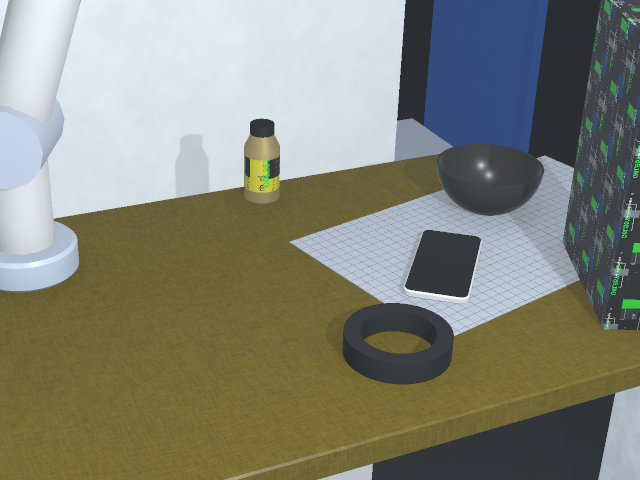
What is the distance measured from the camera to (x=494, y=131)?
3.197 meters

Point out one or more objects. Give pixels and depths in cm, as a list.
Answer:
- bowl (489,172): 139.5 cm

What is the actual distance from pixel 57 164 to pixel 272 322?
1.904 feet

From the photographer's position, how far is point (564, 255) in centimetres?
125.0

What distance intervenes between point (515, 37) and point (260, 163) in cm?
186.9

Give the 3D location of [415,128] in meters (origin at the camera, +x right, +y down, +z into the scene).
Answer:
(0.294, -0.343, 3.314)

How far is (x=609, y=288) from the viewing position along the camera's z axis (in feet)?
3.575

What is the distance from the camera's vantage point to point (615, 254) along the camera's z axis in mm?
1072

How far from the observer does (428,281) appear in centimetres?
117.0

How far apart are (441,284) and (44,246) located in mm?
428

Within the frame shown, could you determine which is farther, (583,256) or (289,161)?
(289,161)

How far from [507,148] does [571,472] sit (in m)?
1.071

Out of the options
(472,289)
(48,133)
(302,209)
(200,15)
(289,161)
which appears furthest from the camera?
(289,161)

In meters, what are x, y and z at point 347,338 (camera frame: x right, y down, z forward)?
(0.026, 0.095, 1.036)

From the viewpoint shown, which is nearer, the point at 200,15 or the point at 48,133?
the point at 48,133

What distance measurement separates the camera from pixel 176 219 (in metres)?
1.300

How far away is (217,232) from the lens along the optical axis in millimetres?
1274

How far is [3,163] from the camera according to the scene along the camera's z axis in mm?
1075
